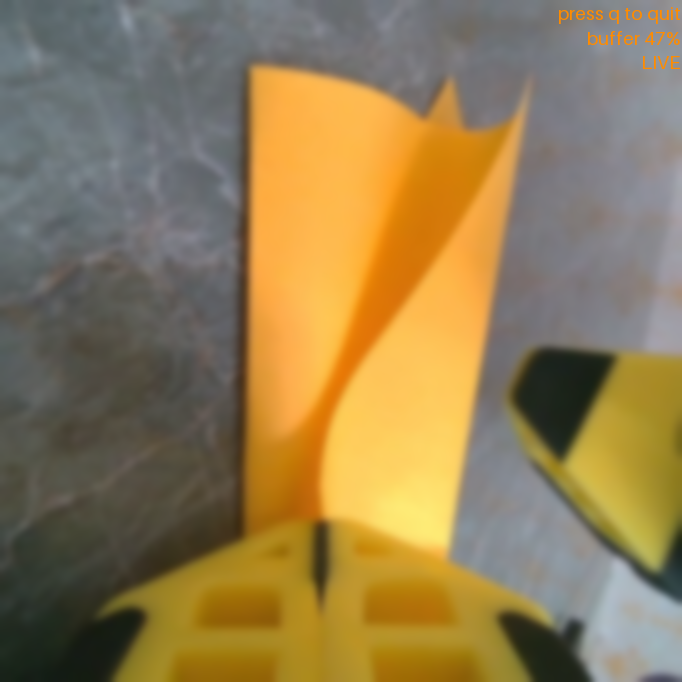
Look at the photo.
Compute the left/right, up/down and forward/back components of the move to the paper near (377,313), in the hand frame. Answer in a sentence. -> Move 1.1 centimeters right, 3.0 centimeters up and 3.1 centimeters forward.
